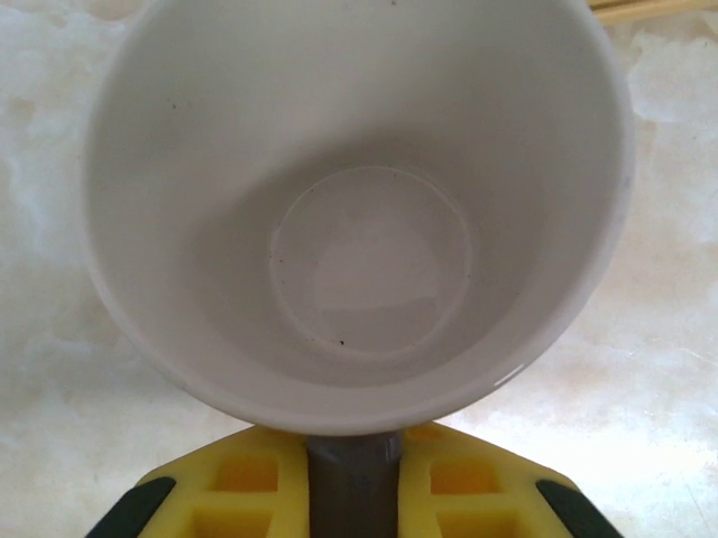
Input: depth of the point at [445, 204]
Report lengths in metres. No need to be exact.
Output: ~0.14 metres
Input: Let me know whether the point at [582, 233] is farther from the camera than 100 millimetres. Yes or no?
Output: no
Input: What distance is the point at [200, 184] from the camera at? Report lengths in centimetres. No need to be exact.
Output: ~10 centimetres
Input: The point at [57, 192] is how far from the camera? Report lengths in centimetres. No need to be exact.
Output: ~17 centimetres
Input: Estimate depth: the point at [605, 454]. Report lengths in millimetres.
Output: ~151 millimetres
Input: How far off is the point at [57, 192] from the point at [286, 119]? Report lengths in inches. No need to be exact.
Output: ~5 inches
